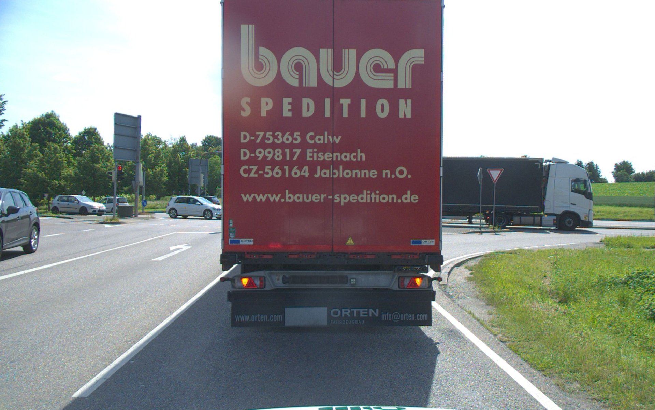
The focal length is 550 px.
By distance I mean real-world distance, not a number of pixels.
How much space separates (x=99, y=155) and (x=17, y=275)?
220ft

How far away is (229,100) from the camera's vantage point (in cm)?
623

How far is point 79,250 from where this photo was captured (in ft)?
52.2

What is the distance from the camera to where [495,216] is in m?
32.6

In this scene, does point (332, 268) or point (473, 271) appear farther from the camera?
point (473, 271)

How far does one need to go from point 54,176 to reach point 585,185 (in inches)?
2616

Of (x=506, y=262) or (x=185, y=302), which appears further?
(x=506, y=262)

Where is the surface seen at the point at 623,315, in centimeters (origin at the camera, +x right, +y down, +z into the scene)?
(425, 159, 806)

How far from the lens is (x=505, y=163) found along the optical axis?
105 ft

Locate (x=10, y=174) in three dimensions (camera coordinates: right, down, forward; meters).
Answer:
(-43.26, -3.49, 73.79)

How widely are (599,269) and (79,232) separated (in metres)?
19.9

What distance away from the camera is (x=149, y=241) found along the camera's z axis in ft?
62.5

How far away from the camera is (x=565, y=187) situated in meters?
31.6

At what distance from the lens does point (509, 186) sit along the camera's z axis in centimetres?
3202

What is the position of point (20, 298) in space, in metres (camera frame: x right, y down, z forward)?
(-4.75, 1.39, 8.37)

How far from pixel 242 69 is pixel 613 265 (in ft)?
34.2

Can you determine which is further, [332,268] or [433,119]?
[332,268]

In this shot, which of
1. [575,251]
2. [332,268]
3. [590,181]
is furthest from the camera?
[590,181]

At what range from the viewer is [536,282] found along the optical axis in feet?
40.2

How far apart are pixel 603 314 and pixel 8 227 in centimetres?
1243

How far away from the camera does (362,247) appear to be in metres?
6.30

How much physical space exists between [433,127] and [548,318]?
3069 mm

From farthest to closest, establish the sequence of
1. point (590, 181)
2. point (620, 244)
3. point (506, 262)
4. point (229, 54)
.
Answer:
point (590, 181), point (620, 244), point (506, 262), point (229, 54)
